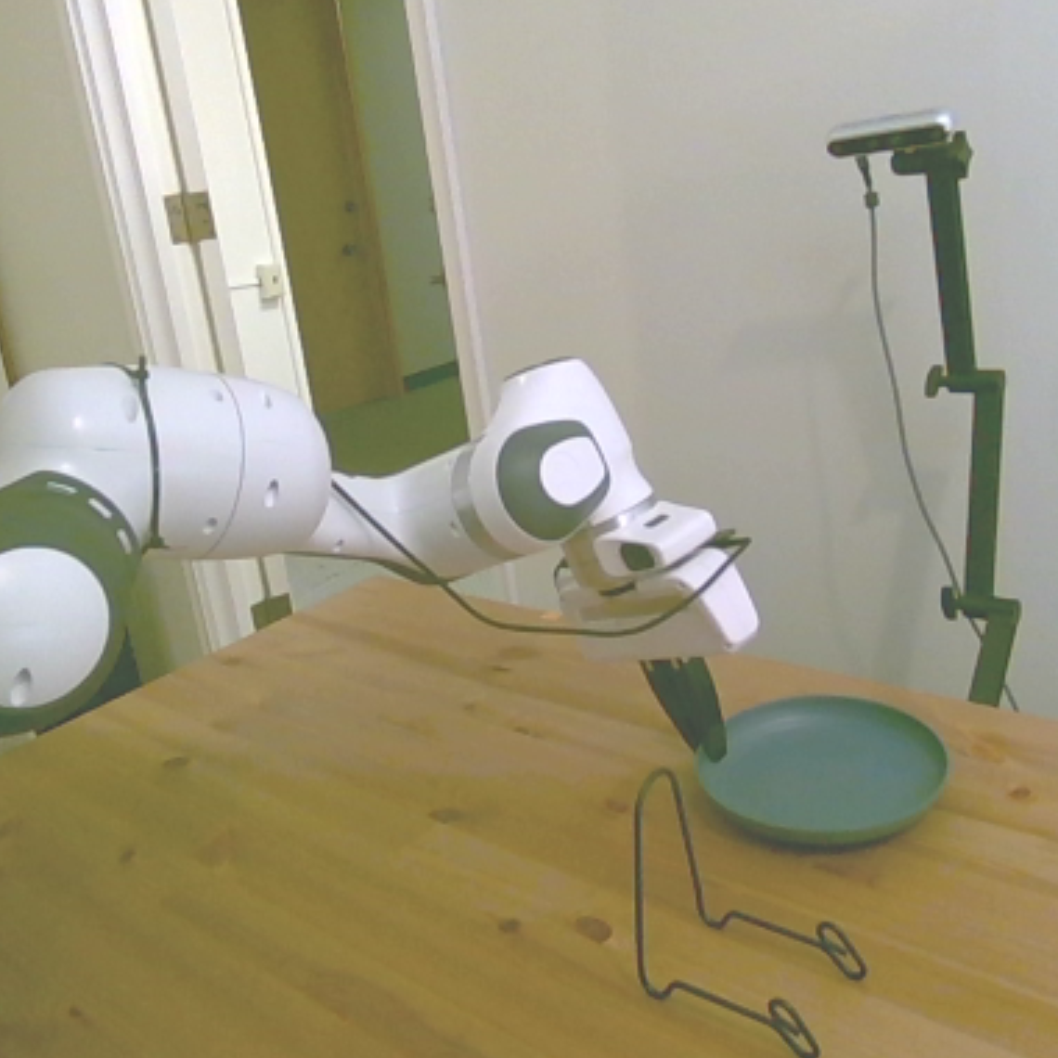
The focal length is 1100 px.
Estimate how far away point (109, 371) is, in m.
0.569
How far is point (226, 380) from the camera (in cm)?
61.8
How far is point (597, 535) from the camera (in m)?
0.846
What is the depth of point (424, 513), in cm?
81.5
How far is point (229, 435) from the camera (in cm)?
58.7
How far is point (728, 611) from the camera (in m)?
0.806
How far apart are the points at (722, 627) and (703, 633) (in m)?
0.025
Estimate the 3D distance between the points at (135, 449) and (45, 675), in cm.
13.1
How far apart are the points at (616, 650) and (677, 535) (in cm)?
15.2
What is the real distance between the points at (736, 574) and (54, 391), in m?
0.491
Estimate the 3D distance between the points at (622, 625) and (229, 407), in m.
0.418
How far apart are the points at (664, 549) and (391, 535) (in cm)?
20.3
